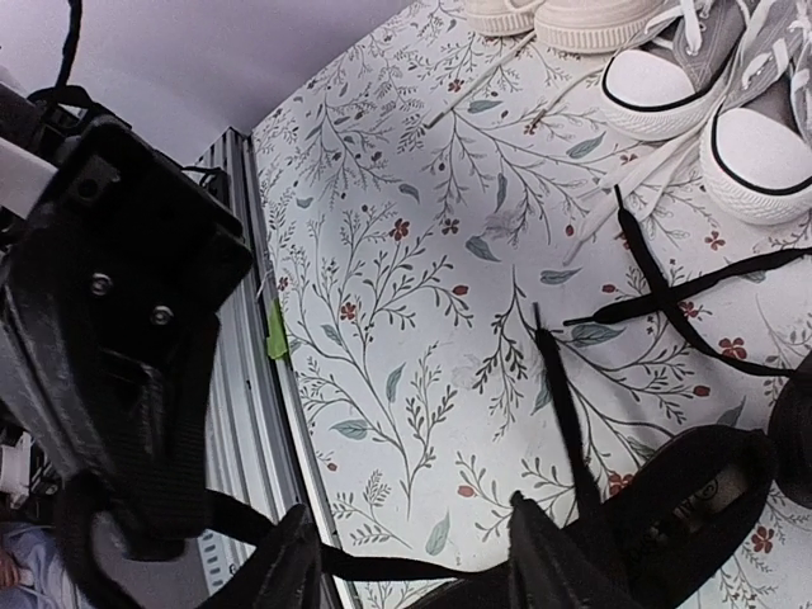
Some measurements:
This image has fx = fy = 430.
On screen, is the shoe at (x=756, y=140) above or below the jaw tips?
Above
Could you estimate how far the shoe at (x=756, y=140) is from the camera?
174 mm
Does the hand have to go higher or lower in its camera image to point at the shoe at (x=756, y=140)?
Up
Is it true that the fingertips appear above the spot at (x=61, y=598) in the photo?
Yes
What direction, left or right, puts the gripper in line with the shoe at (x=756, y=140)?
Right
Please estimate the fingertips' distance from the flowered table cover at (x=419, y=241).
256 mm
